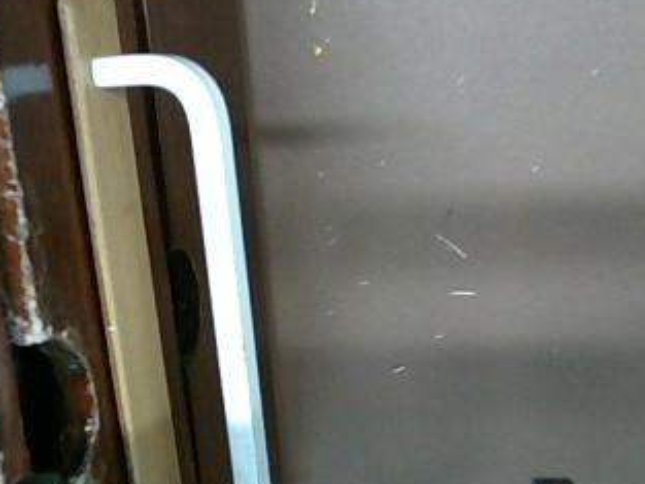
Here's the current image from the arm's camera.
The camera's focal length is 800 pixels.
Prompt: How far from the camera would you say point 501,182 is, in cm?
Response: 34.7 cm

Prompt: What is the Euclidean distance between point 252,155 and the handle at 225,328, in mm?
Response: 167 mm

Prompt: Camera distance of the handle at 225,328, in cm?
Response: 20.6 cm

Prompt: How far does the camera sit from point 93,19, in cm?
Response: 19.7 cm

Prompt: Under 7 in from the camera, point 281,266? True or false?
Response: false

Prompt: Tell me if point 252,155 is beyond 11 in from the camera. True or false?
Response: true

